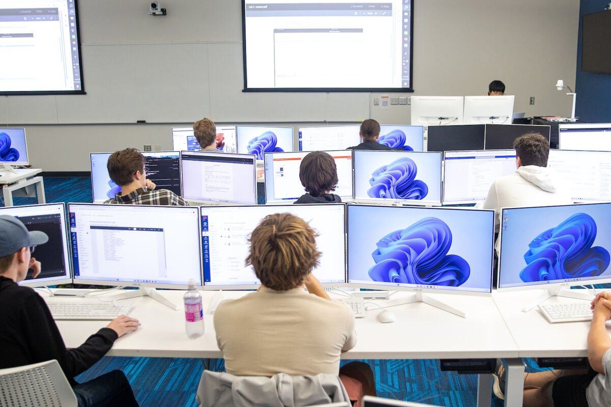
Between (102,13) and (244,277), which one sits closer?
(244,277)

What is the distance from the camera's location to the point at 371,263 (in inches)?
95.1

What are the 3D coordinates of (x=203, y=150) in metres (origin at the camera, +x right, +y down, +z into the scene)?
(-0.80, -0.42, 4.54)

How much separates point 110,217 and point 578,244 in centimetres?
201

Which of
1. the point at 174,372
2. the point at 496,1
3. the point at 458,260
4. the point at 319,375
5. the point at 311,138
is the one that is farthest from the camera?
the point at 496,1

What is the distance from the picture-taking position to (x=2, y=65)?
28.2ft

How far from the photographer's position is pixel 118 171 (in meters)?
2.95

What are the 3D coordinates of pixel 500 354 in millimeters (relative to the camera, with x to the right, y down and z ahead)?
(710, 551, 2015)

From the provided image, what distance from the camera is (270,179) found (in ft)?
13.6

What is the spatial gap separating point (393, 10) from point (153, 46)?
349 centimetres

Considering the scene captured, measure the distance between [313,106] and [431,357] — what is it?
648 cm

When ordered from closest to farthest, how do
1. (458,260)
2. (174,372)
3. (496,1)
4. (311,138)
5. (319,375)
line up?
(319,375), (458,260), (174,372), (311,138), (496,1)

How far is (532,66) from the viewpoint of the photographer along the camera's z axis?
309 inches

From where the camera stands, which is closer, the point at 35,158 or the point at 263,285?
the point at 263,285

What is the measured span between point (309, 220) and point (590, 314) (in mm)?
1218

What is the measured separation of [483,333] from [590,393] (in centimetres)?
42

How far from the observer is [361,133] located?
4.70 meters

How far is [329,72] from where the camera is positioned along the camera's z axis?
8061 mm

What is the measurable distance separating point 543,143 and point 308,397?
2.22m

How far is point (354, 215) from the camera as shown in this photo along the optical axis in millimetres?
2397

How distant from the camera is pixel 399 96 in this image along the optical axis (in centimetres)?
799

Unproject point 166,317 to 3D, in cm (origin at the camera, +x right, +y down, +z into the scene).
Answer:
(-58, 47, 243)

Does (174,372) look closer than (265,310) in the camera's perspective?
No
